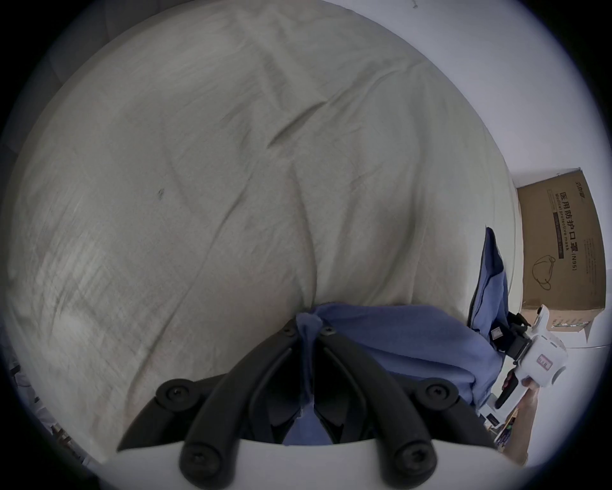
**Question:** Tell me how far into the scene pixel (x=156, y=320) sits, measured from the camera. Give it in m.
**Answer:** 0.064 m or so.

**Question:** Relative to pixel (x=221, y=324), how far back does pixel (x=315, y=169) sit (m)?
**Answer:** 0.021 m behind.

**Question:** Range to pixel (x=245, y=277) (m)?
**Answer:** Close to 0.080 m.

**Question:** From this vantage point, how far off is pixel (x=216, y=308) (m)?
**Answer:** 0.075 m or so.

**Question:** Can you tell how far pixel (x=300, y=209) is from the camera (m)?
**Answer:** Estimated at 0.091 m.

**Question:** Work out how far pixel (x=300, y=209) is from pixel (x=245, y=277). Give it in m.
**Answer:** Roughly 0.042 m.

